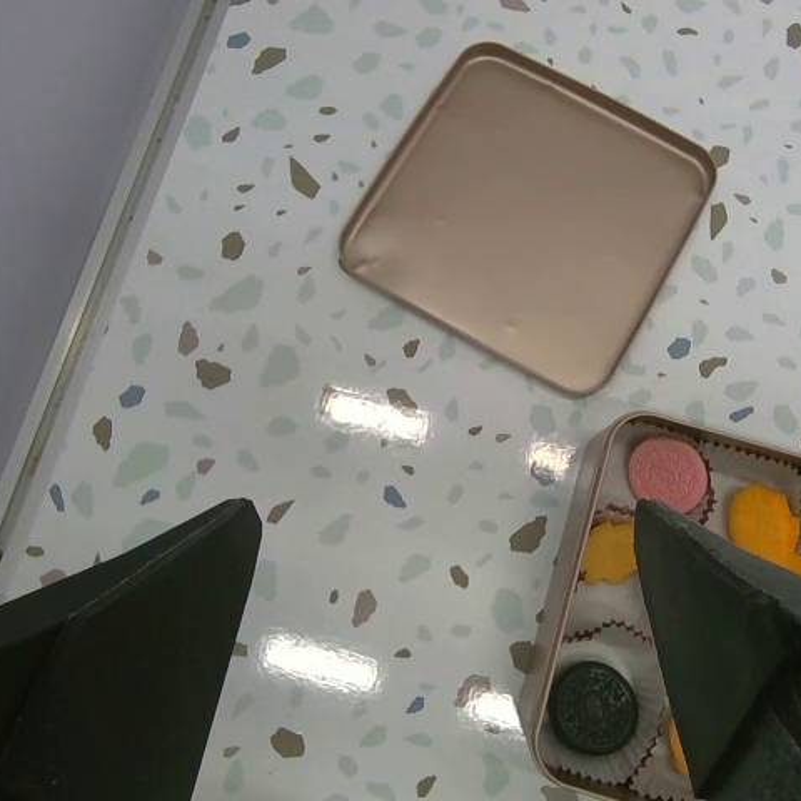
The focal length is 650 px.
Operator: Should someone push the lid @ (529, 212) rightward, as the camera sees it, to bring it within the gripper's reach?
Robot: no
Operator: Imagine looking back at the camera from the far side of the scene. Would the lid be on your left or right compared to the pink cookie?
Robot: right
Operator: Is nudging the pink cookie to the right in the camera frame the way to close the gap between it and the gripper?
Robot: no
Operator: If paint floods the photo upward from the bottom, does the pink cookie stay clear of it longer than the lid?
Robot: no
